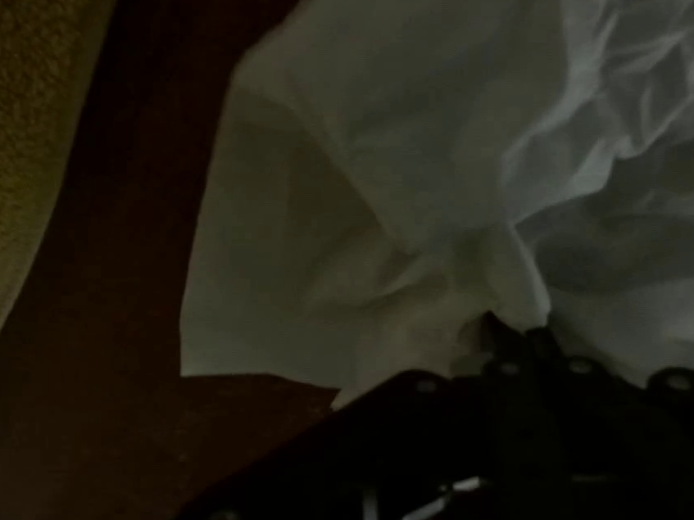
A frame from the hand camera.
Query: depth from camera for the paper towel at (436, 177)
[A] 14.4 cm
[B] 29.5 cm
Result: A
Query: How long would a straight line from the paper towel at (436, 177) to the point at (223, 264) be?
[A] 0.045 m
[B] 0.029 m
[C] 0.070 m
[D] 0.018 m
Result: C
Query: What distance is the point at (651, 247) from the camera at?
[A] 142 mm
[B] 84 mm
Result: A
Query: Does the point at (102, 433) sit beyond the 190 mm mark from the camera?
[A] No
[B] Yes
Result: B
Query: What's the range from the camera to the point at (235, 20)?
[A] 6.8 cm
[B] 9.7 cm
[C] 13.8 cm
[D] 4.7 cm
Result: C
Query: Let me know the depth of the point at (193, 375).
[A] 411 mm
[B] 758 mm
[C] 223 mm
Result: C
